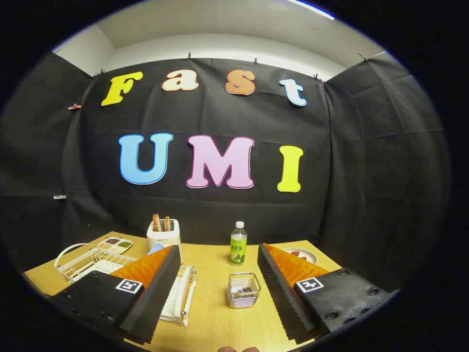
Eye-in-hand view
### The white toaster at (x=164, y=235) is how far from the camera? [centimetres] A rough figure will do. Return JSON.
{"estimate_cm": 47}

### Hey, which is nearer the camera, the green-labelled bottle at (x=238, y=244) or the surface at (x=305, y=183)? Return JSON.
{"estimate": "green-labelled bottle at (x=238, y=244)"}

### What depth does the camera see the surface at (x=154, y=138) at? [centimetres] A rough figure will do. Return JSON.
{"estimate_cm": 75}

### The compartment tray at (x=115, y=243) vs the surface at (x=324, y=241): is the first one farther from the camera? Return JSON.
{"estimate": false}

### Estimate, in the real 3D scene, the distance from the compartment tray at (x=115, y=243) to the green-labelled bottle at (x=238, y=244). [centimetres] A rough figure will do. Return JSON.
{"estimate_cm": 58}

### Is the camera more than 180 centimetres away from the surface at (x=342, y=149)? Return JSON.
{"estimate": false}

